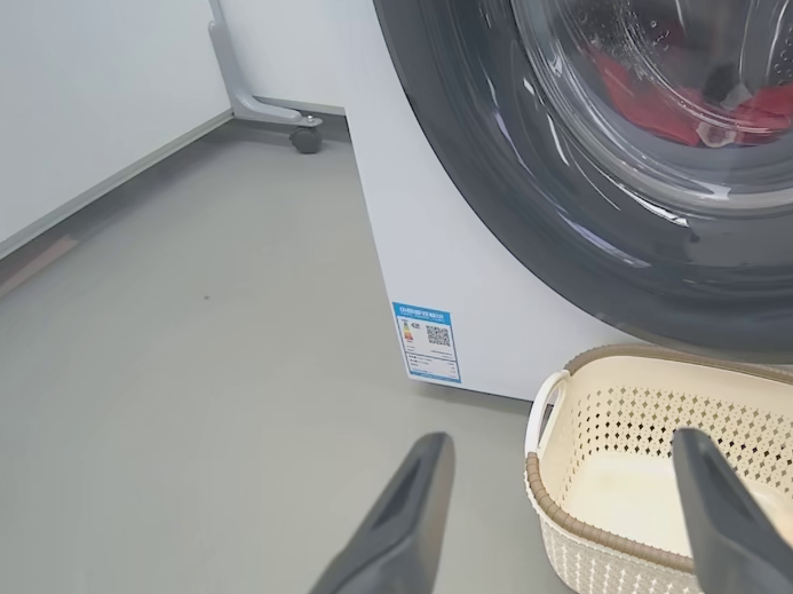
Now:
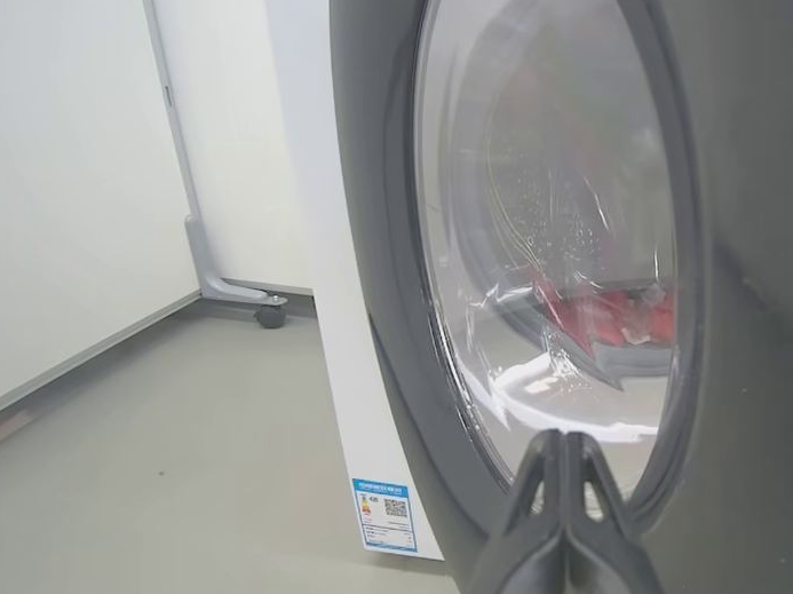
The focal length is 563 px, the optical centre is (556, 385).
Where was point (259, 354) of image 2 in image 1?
[295, 180]
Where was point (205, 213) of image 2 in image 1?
[230, 20]
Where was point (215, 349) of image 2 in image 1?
[252, 175]
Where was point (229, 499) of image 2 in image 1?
[273, 325]
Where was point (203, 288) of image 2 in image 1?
[234, 107]
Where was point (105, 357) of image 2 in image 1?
[143, 182]
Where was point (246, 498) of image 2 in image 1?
[290, 325]
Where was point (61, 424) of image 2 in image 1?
[105, 248]
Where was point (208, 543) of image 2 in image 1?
[256, 366]
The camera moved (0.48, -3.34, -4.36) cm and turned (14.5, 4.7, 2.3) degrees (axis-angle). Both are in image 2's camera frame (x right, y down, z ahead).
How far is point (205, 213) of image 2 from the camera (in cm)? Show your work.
Match in image 1: (230, 20)
Lens distortion: too large to triangulate
Depth ≈ 112.8 cm
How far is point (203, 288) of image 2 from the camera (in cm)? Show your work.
Match in image 1: (234, 107)
Lens distortion: too large to triangulate
Depth ≈ 119.8 cm
